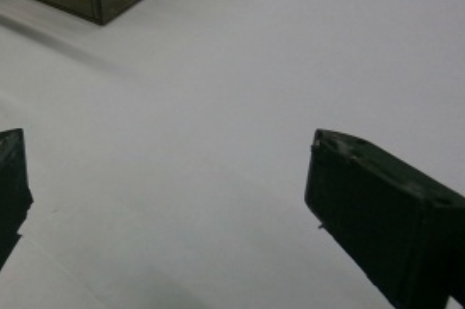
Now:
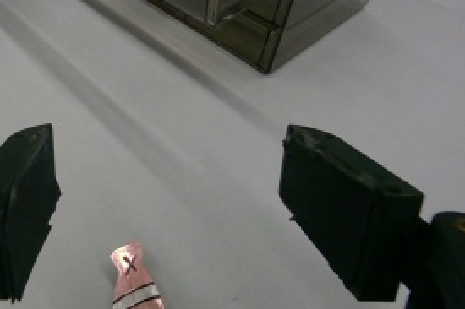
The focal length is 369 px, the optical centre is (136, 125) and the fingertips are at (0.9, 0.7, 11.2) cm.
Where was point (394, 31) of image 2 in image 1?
out of view
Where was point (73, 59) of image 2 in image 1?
out of view
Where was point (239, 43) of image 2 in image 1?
[78, 4]
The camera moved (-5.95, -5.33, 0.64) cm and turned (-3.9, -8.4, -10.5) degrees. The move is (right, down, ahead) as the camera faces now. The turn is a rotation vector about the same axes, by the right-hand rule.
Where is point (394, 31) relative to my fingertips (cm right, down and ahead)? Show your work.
In image 1: out of view, so can't triangulate
Estimated depth ≈ 28.0 cm
Right of the camera ≈ 19.8 cm
Down from the camera ≈ -7.3 cm
Offset = (right, down, depth) − fingertips = (19.8, -7.3, 28.0) − (0.9, 0.7, 11.2) = (18.9, -8.0, 16.8) cm
Between the fingers? no
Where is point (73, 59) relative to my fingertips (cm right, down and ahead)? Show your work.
In image 1: out of view, so can't triangulate
Estimated depth ≈ 26.7 cm
Right of the camera = (x − centre x) × depth / focal length = (73 − 136) × 26.7 / 369 = -4.6 cm
Down from the camera = (y − centre y) × depth / focal length = (59 − 125) × 26.7 / 369 = -4.8 cm
Offset = (right, down, depth) − fingertips = (-4.6, -4.8, 26.7) − (0.9, 0.7, 11.2) = (-5.5, -5.5, 15.5) cm
Between the fingers? no
